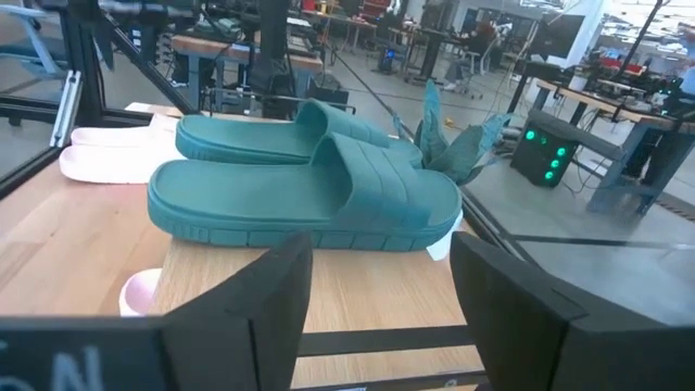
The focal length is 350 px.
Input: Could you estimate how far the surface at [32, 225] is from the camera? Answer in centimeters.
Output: Approximately 44.0 centimeters.
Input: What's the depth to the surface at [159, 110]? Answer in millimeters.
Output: Approximately 815 millimeters.
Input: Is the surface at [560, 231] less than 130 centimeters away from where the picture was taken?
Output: No.
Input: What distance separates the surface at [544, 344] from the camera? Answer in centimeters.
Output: Approximately 6.3 centimeters.
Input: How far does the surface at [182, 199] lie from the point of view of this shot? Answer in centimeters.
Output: Approximately 24.0 centimeters.
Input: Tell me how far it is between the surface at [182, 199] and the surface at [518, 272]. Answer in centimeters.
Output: Approximately 22.2 centimeters.
